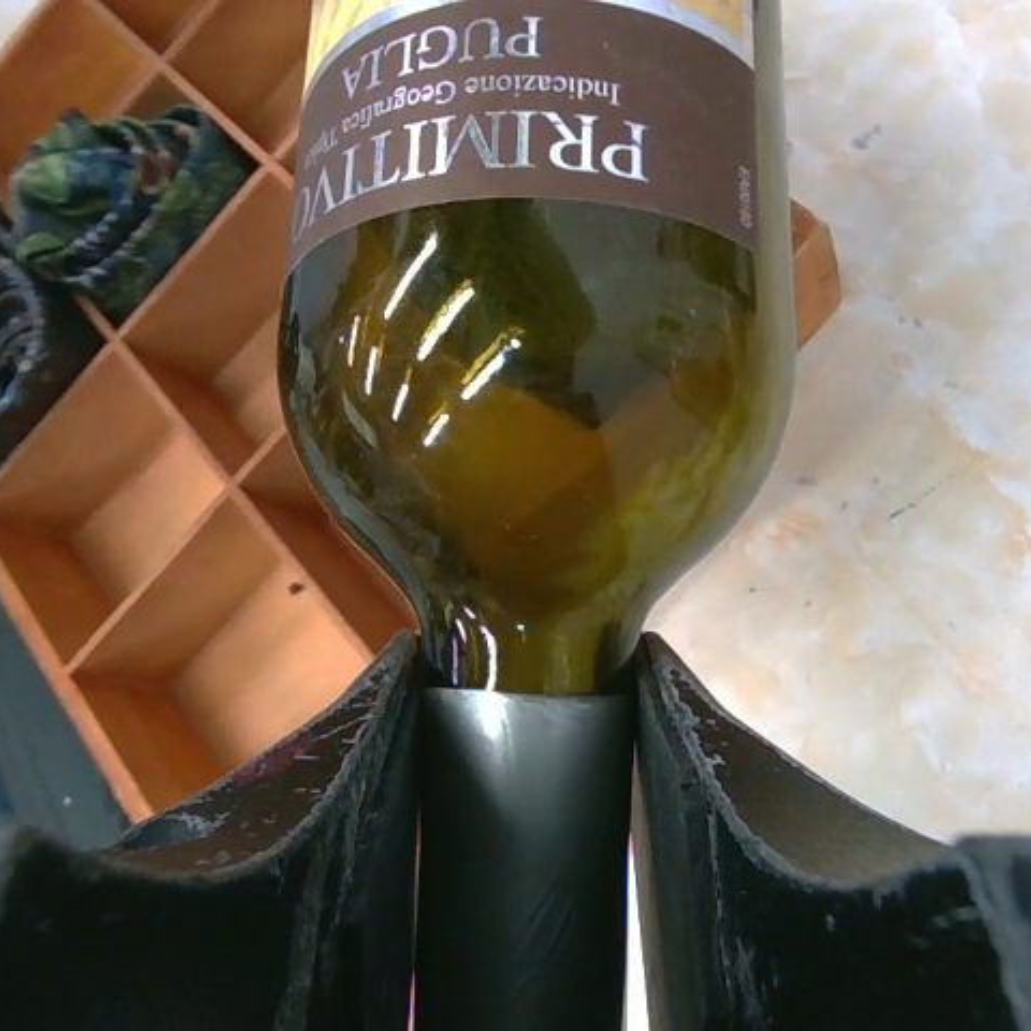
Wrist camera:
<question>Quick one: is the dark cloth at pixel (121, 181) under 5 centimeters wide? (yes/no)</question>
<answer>no</answer>
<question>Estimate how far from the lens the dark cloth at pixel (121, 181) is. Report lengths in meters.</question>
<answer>About 0.323 meters from the camera.</answer>
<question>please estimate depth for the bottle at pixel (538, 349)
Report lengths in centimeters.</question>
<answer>Roughly 10.2 centimeters.</answer>
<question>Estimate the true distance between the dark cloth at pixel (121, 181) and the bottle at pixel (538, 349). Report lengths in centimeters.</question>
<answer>28.6 centimeters or so.</answer>
